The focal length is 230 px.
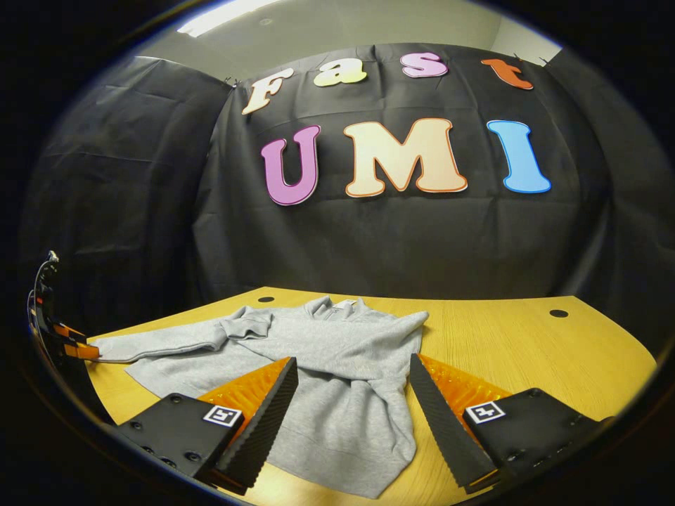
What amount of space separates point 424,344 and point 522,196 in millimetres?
521

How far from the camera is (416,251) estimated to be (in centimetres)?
60.3

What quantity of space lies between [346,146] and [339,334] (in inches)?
24.45

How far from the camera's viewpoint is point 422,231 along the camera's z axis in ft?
1.931

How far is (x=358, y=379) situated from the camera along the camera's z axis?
239 mm

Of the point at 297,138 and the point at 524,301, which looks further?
the point at 297,138

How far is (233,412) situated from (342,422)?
16.6cm

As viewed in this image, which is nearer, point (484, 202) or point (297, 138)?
point (484, 202)

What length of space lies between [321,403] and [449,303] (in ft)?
1.471

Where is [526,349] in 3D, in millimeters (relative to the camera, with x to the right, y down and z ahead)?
(309, 181, 234)

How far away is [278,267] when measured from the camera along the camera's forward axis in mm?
820

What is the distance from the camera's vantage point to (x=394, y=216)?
0.619 meters

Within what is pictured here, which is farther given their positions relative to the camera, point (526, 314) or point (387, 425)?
point (526, 314)

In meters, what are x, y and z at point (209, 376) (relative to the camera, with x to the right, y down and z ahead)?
(-0.193, 0.200, 0.239)

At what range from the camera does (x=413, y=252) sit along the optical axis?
60.8 cm

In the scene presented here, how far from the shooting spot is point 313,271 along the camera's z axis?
0.759 meters

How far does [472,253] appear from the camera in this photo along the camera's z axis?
1.748 feet

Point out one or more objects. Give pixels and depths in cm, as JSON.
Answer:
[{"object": "sleeve", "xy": [401, 366], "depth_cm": 25.9}, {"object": "garment", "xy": [327, 352], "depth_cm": 29.9}, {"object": "wooden tabletop", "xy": [522, 352], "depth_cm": 23.1}, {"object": "black cloth wall", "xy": [396, 245], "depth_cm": 62.8}]
